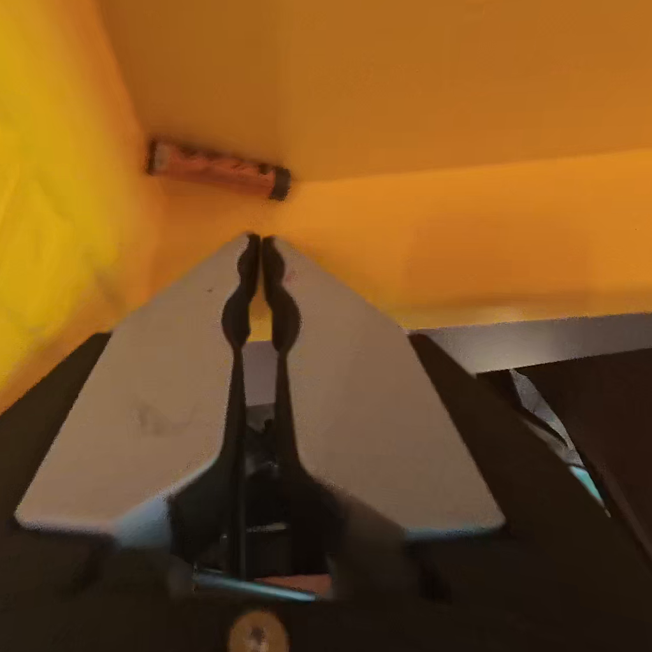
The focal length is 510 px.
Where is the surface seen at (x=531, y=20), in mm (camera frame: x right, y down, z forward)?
(49, -75, 126)

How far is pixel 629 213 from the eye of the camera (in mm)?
159

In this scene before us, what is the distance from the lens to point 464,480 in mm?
75

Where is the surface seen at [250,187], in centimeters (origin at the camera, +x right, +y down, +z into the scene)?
(-2.4, -4.3, 15.0)

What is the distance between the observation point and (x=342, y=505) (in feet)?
0.23

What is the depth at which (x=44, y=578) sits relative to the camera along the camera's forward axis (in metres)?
0.06

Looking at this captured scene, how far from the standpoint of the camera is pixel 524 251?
0.15 m

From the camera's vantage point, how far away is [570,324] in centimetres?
27.2

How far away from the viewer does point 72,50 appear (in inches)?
3.77

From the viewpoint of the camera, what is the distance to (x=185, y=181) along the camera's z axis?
0.15 metres

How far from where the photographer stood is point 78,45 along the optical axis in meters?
0.10
